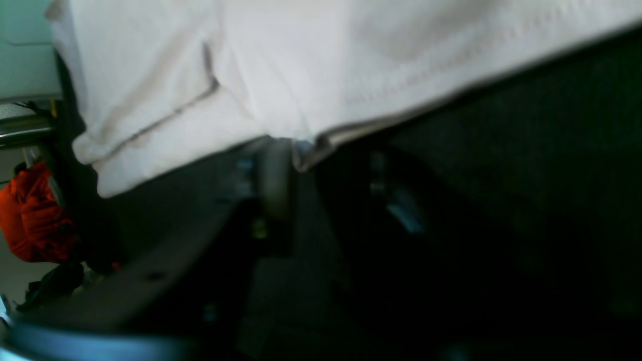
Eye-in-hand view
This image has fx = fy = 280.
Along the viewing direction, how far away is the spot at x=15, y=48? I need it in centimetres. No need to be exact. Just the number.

43

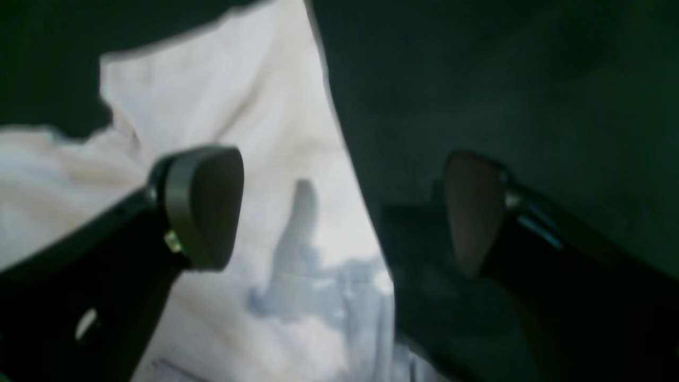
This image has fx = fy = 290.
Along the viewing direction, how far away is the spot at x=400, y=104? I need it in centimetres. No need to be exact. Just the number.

19

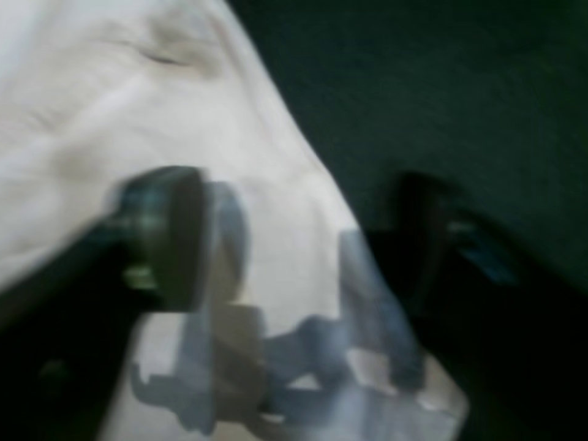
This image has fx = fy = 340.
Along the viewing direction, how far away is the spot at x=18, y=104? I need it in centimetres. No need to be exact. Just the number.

12

